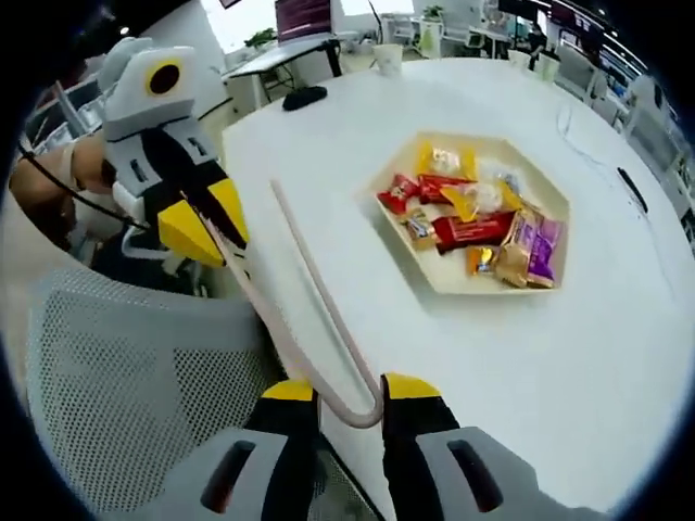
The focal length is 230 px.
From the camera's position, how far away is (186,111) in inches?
4.42

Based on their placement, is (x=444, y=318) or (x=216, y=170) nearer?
(x=216, y=170)

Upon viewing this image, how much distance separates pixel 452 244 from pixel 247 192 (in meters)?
0.26

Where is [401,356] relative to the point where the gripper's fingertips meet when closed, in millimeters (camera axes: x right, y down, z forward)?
(27, 12, 36)

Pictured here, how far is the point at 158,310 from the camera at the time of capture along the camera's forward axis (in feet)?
0.39

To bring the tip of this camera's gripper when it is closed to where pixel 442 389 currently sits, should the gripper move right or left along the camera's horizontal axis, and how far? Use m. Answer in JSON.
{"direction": "right", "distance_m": 0.058}

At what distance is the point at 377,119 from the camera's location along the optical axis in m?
0.30

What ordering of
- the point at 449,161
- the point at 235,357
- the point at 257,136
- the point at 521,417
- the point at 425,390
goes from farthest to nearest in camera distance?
the point at 257,136, the point at 449,161, the point at 235,357, the point at 521,417, the point at 425,390

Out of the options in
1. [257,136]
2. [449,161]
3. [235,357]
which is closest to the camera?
[235,357]

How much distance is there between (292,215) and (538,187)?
282mm

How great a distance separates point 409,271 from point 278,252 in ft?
0.43

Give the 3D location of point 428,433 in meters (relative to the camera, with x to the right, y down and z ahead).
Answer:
(0.024, 0.051, 0.055)

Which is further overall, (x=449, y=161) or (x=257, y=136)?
(x=257, y=136)

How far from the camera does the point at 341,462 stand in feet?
0.44

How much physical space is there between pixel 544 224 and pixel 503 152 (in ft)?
0.36

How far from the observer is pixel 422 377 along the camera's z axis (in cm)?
15.4

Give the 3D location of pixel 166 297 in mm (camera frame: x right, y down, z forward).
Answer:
(-138, 22, 130)

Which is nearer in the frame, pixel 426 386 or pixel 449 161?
pixel 426 386

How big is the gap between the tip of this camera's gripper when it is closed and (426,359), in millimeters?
57

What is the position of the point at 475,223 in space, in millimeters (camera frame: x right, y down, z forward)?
(108, -40, 178)

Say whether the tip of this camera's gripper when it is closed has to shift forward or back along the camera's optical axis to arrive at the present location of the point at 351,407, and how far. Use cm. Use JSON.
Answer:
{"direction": "forward", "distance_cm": 2.6}

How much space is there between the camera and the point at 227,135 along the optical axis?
1.316 feet

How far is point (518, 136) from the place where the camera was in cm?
24.8

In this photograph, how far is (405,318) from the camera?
17.6cm

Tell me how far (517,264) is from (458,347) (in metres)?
0.08

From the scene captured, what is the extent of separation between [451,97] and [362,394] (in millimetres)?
493

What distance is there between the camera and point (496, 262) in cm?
16.0
